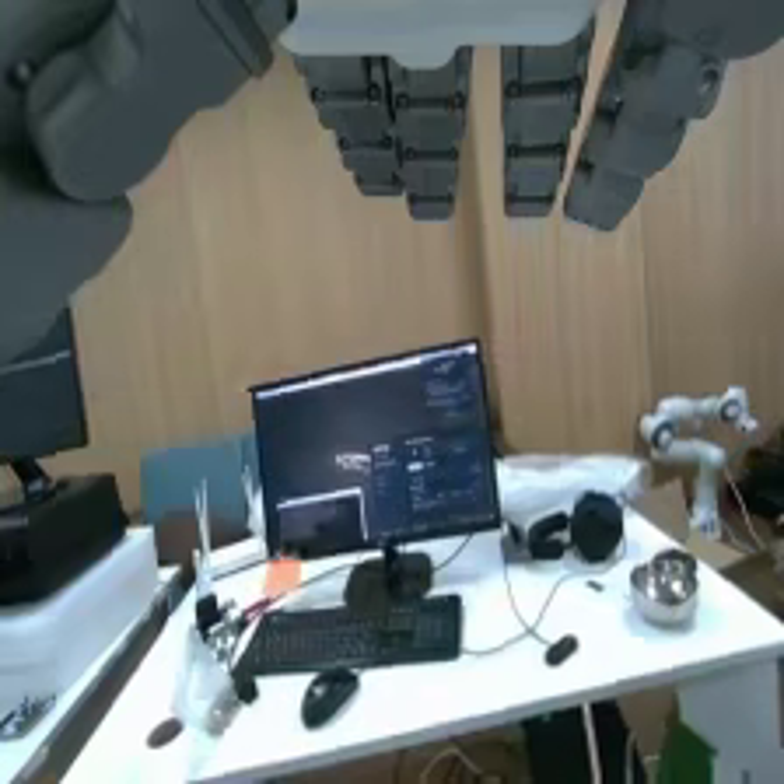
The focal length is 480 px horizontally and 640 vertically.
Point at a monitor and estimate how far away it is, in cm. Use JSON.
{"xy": [386, 453], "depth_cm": 111.1}
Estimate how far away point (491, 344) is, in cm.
263.1
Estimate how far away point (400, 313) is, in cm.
282.0
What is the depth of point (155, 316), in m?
2.794
